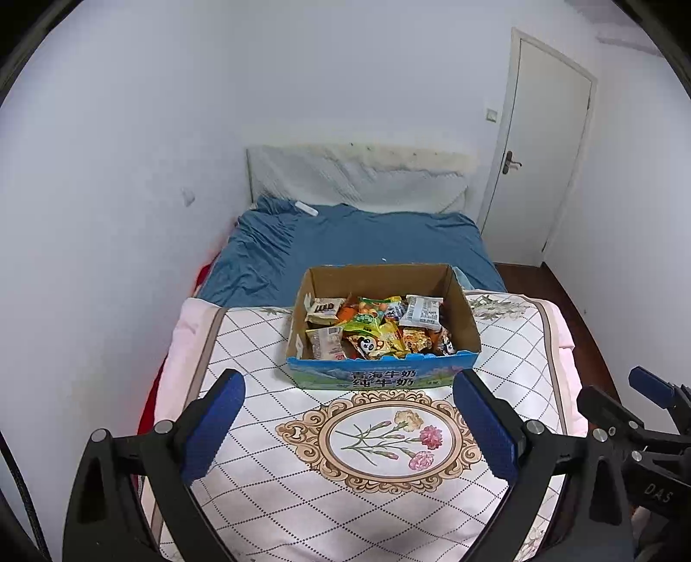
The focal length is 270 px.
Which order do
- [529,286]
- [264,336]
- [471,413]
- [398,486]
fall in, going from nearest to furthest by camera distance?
[471,413]
[398,486]
[264,336]
[529,286]

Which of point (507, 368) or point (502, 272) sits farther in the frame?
point (502, 272)

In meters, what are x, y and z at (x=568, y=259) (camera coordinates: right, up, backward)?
(1.928, 0.286, -1.683)

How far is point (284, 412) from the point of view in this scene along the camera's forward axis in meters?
0.432

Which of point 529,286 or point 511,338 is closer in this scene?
point 511,338

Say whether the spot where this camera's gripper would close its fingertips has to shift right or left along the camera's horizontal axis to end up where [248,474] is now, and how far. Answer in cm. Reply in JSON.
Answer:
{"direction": "left", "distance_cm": 14.9}

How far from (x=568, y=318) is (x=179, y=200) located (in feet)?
8.758

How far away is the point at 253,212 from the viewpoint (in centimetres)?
148.0

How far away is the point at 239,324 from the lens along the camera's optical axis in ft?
1.770

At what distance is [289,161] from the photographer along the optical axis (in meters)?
1.486

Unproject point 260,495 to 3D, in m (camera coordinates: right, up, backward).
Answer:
(-0.127, -0.302, -0.296)

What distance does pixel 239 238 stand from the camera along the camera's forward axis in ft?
4.210

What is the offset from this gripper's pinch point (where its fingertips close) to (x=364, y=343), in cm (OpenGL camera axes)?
(3.6, -6.2, -36.4)

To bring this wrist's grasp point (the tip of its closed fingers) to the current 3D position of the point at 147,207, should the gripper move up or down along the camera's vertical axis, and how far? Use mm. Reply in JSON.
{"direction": "up", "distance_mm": 323}

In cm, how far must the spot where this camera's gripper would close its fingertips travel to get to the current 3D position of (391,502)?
32.5

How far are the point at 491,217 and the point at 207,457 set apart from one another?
2.169m

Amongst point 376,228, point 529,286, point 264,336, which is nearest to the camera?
point 264,336

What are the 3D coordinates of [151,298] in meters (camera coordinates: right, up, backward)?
(-0.685, -0.022, -0.755)

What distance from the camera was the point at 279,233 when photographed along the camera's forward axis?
1393 mm

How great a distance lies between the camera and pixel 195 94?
77.5 centimetres

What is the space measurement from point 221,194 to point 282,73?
2.713ft

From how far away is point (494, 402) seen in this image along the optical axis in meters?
0.081

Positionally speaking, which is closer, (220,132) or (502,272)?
(220,132)

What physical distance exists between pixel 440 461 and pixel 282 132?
1.729m

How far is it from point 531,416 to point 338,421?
0.366m

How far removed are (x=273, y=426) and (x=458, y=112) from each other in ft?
5.883

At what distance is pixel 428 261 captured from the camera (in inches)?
50.54
